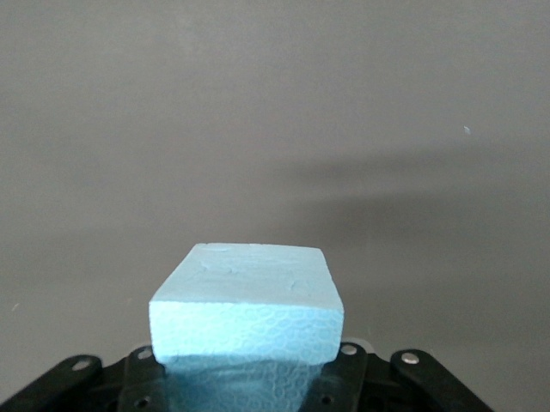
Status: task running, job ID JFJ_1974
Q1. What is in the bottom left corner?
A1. Part of a black gripper

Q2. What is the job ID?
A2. JFJ_1974

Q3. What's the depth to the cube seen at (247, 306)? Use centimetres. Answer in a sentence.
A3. Measured from the camera, the cube seen at (247, 306) is 10.8 cm away.

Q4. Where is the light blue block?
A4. The light blue block is between the two black gripper parts, in front of a plain grey surface.

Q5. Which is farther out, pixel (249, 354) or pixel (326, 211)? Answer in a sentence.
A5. Of pixel (249, 354) and pixel (326, 211), the one with the larger depth is pixel (326, 211).

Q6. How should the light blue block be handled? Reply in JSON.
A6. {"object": "light blue block", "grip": "hold by opposite sides", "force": "gentle", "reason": "it looks like foam and could dent"}

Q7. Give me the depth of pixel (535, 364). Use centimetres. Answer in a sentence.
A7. Relative to the camera, pixel (535, 364) sits at a depth of 54.4 cm.

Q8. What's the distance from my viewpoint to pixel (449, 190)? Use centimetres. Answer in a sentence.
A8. The estimated depth of pixel (449, 190) from the camera is 44.8 cm.

